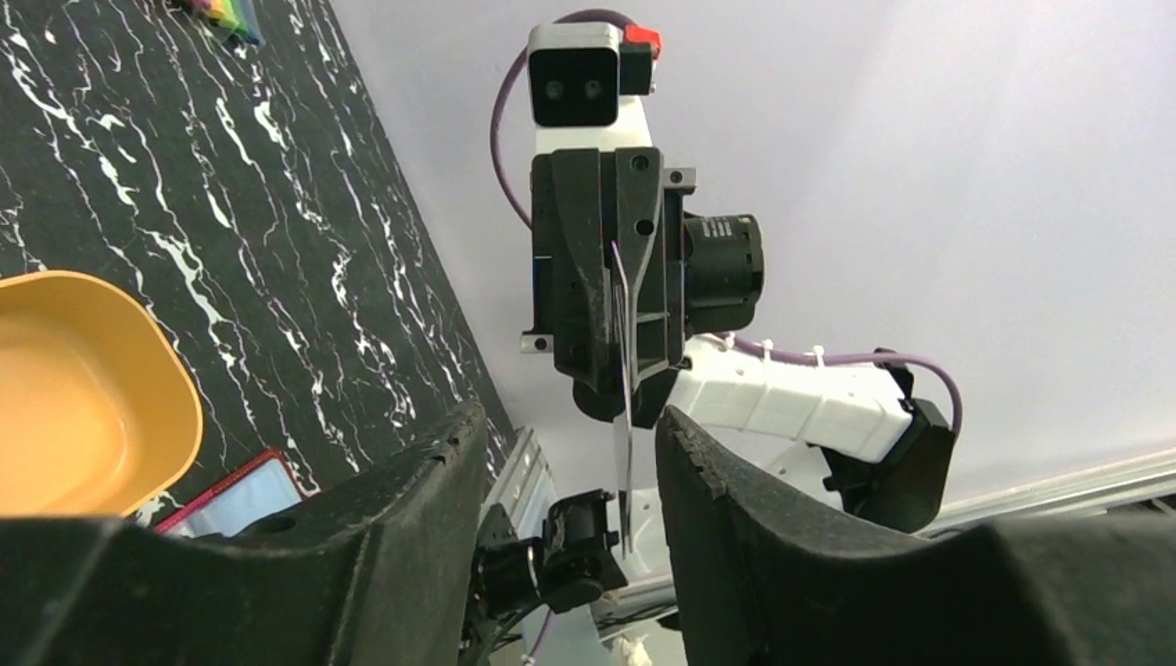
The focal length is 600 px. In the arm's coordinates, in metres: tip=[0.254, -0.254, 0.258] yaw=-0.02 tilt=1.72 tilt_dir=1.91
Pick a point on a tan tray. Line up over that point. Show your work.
Tan tray: pixel (100, 403)
Where the gripper would land: left of the image
Offset right in the image ≈ -0.019 m, ignoring height (the point only appears right of the landing spot because of the viewpoint)
Offset up in the image ≈ 0.112 m
Image right, in the arm's axes = (cos(yaw), sin(yaw)) = (cos(-0.02), sin(-0.02)) = (1.000, -0.020)
Image up, in the arm's axes = (-sin(yaw), cos(yaw)) = (0.020, 1.000)
Move = offset right × image right + offset up × image up = -0.019 × (1.000, -0.020) + 0.112 × (0.020, 1.000) = (-0.017, 0.112) m
Goal = tip + move = (0.254, -0.254) + (-0.017, 0.112) = (0.237, -0.142) m
Length of the move = √((-0.017)² + 0.112²) = 0.113 m
Lined up before the move (within 0.02 m)? 0.113 ≥ 0.02, so no
